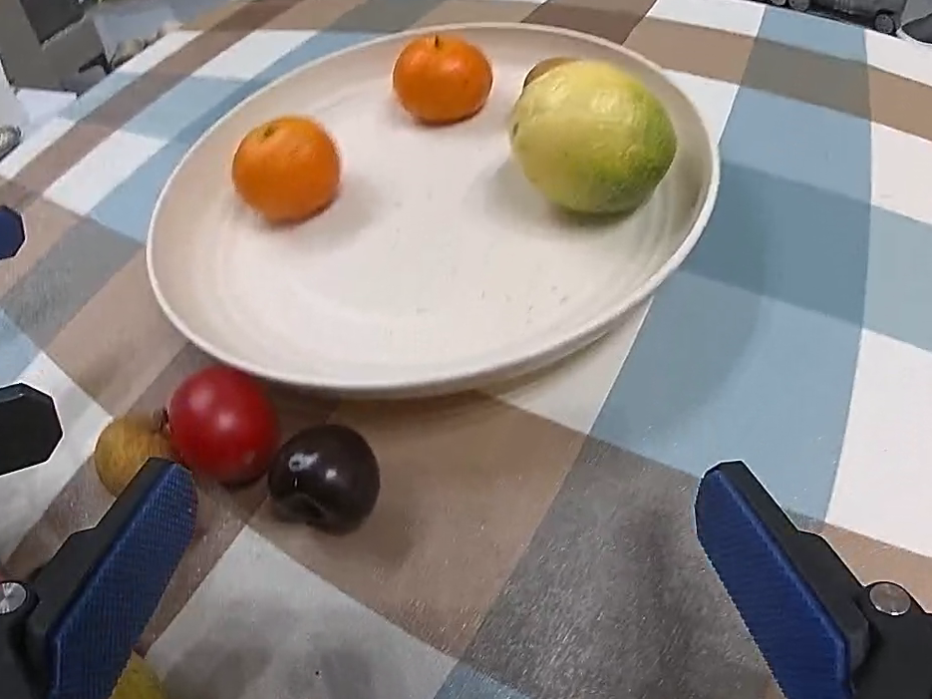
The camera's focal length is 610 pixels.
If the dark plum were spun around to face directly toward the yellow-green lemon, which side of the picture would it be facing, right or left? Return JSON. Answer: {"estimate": "right"}
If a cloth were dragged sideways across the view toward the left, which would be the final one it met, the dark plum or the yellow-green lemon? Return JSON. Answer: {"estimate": "the dark plum"}
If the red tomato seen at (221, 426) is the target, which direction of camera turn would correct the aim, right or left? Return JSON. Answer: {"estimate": "left"}
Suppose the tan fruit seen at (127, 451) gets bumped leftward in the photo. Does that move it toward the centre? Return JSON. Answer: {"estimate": "no"}
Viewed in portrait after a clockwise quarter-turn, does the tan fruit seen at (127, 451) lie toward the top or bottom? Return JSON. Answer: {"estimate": "top"}
